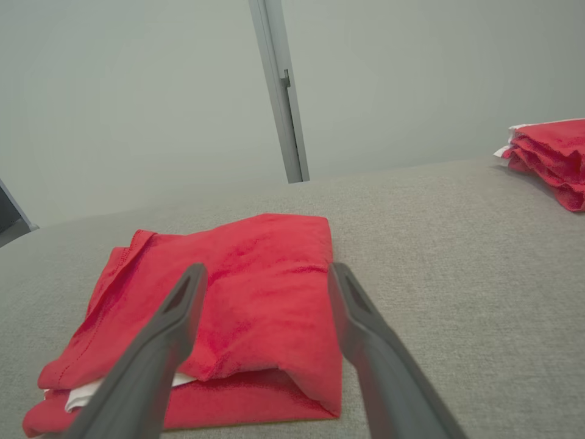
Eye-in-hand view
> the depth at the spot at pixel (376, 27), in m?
0.604
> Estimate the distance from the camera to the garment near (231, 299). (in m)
0.187
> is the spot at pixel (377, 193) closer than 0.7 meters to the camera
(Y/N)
Y.
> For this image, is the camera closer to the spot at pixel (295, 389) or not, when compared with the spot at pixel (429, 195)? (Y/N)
Y.
